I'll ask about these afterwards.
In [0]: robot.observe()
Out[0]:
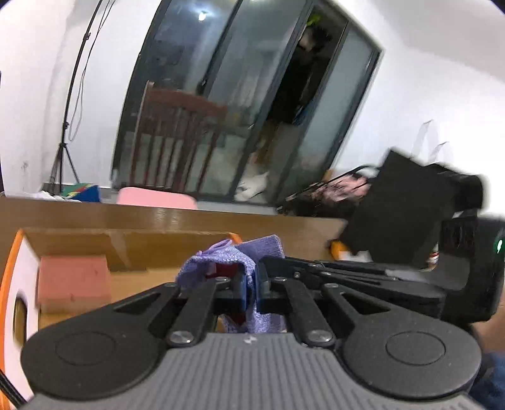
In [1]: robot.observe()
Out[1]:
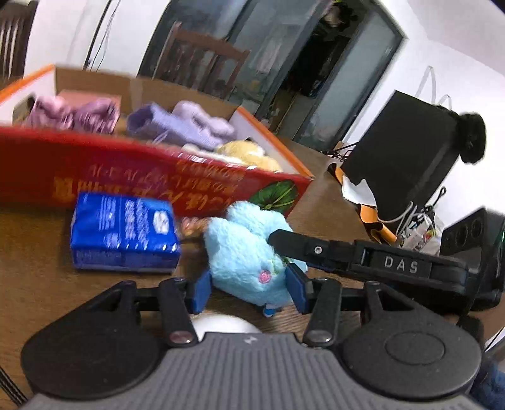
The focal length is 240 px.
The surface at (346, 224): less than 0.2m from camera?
No.

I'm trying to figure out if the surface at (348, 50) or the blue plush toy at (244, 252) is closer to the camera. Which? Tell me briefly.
It's the blue plush toy at (244, 252).

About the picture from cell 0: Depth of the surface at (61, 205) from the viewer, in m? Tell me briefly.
Roughly 0.35m from the viewpoint.

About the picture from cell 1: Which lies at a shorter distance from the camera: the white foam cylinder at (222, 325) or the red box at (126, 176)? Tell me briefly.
Looks like the white foam cylinder.

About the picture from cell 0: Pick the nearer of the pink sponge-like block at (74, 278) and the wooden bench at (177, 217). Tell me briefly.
The pink sponge-like block.

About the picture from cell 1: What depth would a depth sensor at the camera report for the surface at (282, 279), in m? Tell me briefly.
About 0.15m.

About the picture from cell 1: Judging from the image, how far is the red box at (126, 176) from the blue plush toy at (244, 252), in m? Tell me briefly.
roughly 0.10m

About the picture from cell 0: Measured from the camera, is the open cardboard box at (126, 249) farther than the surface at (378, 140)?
No.

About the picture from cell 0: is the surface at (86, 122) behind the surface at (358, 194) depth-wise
No.

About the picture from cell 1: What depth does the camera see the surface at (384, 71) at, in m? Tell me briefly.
Roughly 2.05m.

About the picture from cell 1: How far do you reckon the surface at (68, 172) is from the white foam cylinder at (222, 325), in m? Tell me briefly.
My estimate is 0.14m.

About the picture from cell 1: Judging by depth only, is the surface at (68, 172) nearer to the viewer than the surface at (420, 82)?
Yes.

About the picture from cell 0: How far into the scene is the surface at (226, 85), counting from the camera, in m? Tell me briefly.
Around 1.69m.

